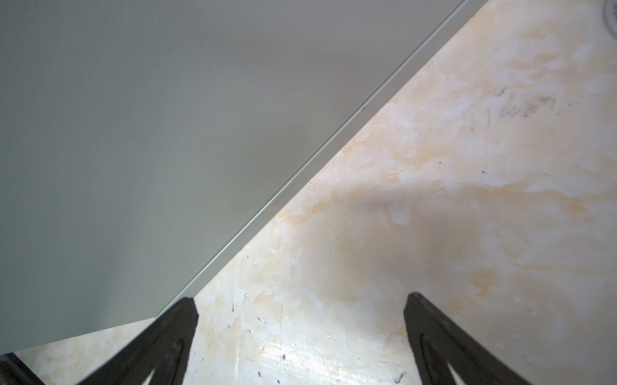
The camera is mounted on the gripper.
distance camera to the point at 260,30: 9.0 centimetres
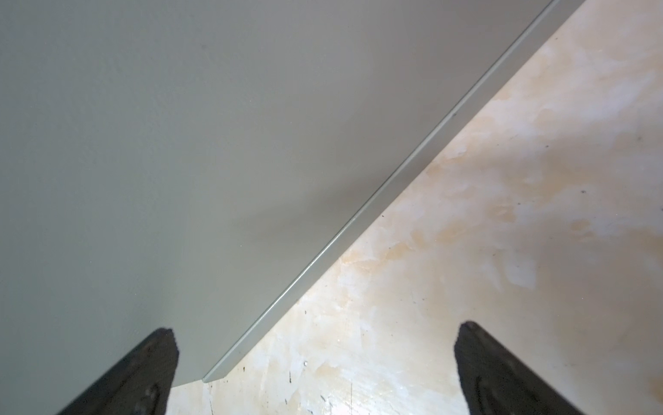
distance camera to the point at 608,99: 13.7 centimetres
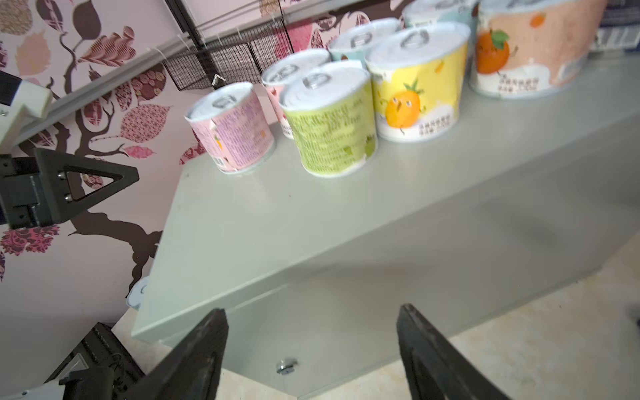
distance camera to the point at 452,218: 16.2 centimetres
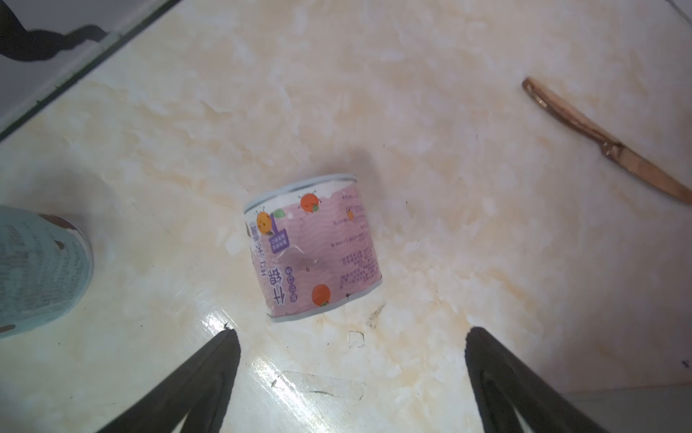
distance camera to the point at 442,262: 20.5 centimetres
